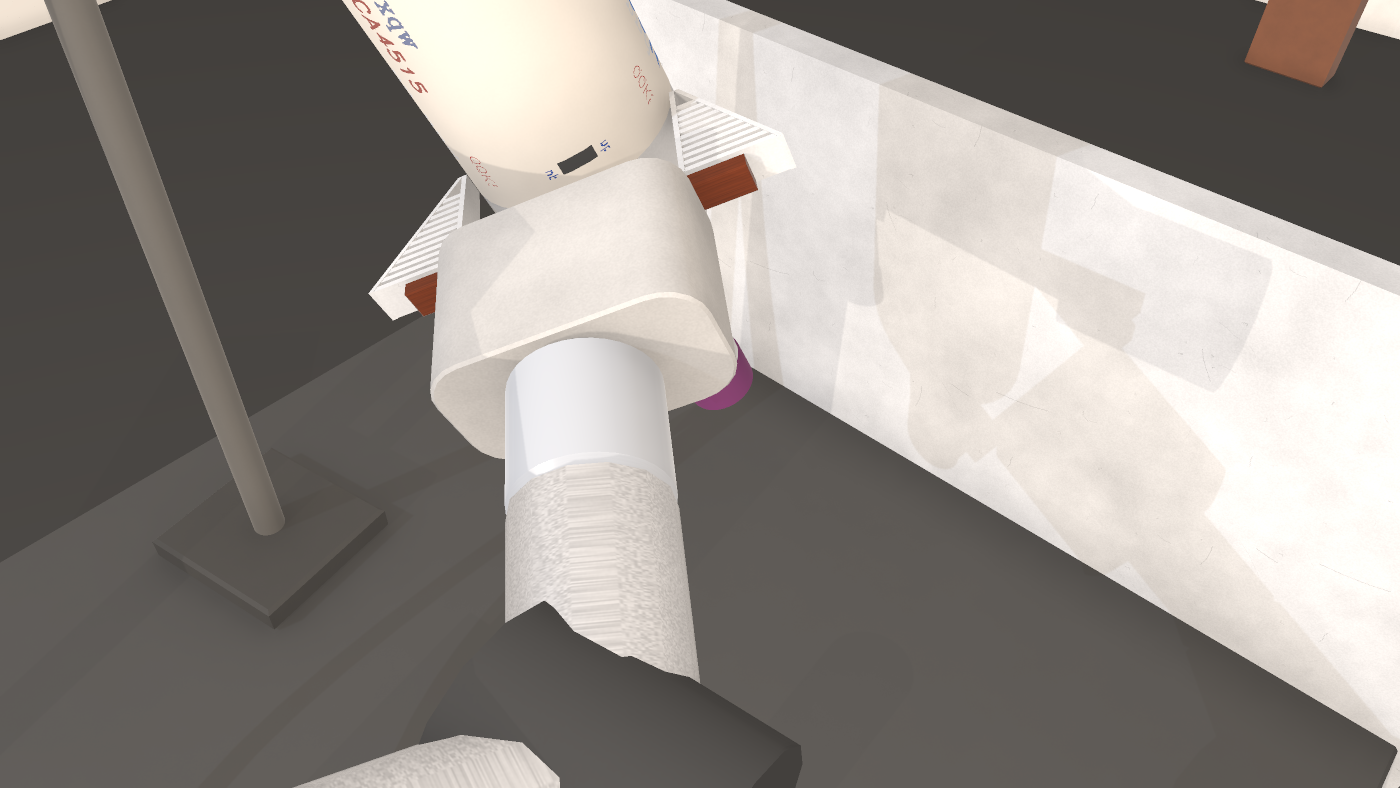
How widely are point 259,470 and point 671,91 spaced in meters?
0.305

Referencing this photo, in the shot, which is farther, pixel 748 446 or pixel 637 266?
pixel 748 446

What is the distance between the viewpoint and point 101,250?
73.02 inches

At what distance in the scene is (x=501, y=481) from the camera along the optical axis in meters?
0.618

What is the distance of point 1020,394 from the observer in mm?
556

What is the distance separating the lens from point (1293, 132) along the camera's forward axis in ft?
7.377

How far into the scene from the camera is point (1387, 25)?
2.578m

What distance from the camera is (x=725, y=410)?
2.180ft

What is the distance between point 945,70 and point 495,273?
228.2 cm

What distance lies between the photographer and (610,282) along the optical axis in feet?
0.949

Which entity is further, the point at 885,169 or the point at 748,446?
the point at 748,446

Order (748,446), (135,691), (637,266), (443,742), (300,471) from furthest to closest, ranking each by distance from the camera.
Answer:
(748,446) > (300,471) > (135,691) > (637,266) > (443,742)

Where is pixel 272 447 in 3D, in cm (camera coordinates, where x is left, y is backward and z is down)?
(24.7, -63.3, 3.1)

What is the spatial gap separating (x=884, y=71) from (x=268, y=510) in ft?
1.234

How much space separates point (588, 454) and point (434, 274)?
11.9cm

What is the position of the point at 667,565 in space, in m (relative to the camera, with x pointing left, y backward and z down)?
(0.007, -0.251, 0.039)

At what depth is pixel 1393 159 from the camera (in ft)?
7.156

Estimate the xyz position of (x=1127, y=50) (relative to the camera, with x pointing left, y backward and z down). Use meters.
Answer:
(-0.976, -2.499, -0.784)

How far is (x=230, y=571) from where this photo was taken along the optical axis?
550mm

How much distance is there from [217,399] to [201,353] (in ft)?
0.091

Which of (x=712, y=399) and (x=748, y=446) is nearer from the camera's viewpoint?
(x=712, y=399)

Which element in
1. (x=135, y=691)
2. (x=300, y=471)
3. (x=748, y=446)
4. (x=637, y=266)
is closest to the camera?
(x=637, y=266)

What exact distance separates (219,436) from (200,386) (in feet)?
0.107
